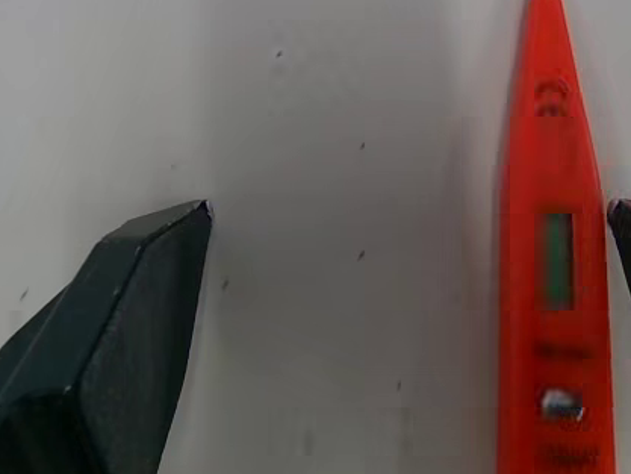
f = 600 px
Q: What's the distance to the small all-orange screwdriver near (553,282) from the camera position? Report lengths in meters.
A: ~0.094 m
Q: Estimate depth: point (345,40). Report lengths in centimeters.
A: ~10.9 cm
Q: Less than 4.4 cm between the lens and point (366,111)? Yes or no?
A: no
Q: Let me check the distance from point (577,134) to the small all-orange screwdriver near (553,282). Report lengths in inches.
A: ~1.0 in
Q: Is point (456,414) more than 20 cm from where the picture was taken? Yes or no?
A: no
